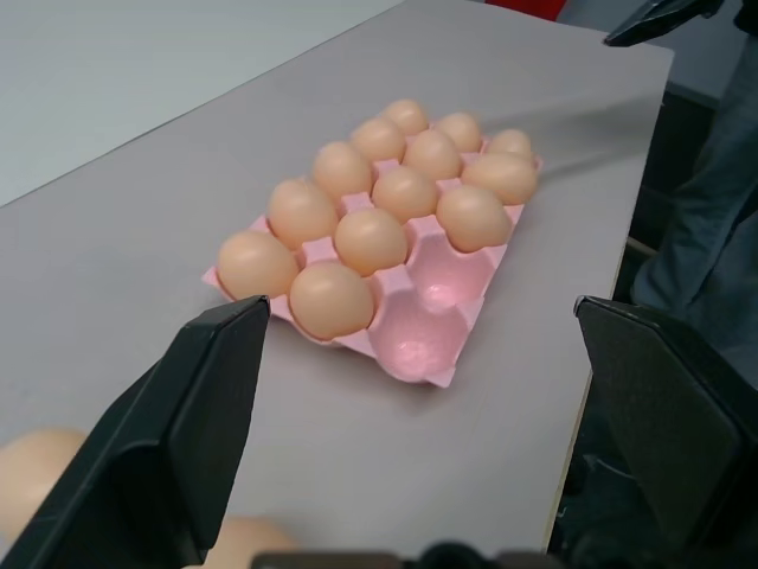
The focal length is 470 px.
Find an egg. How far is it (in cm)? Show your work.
Position in the image: (329, 296)
Opposite edges: (292, 310), (368, 288)
Span in pixels = sqrt((368 - 292)^2 + (310 - 288)^2) = 79 px
Physical span: about 3.8 cm
Depth = focal length * physical span / span in pixels = 470 * 3.8 / 79 = 22.6 cm
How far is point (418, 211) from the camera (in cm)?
27.1
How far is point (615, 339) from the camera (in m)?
0.089
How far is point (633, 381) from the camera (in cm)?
8.3
